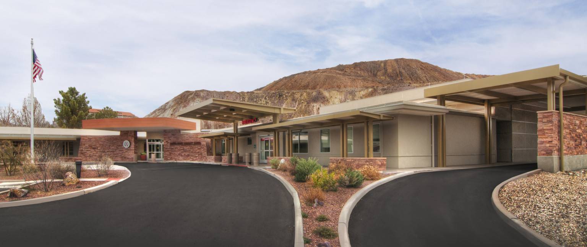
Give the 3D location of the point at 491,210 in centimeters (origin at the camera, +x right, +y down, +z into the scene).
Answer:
(459, 200, 763)

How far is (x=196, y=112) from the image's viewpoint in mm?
23281

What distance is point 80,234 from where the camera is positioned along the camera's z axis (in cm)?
618

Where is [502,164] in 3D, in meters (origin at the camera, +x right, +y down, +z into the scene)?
(12.16, 2.36, 19.19)

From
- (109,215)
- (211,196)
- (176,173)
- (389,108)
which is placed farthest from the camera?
(176,173)

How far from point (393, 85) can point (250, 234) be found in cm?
7041

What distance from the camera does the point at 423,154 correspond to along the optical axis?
1673 centimetres

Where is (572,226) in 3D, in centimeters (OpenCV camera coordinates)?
(526, 194, 620)

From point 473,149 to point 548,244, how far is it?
14.5 m

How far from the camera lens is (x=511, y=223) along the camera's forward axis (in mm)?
6730

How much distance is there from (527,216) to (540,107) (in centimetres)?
1972

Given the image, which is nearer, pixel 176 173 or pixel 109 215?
pixel 109 215

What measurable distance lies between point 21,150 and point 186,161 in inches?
657

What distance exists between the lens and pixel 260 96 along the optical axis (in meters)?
76.6

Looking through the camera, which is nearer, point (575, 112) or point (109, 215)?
point (109, 215)

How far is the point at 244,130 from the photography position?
2714cm

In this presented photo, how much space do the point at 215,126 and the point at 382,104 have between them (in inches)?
2314

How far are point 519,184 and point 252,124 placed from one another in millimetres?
21548

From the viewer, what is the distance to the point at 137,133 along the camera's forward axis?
37906 millimetres

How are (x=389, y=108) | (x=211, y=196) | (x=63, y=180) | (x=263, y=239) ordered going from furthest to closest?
(x=389, y=108) → (x=63, y=180) → (x=211, y=196) → (x=263, y=239)

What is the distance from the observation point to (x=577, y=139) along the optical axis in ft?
42.4

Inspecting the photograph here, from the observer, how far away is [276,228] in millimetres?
6559
